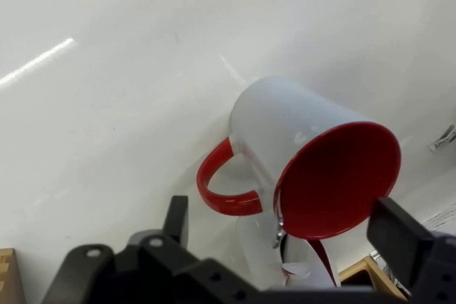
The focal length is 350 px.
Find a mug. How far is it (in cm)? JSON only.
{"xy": [321, 153], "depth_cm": 27.4}
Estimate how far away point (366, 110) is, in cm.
33.7
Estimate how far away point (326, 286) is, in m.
0.262
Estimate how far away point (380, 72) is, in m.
0.318
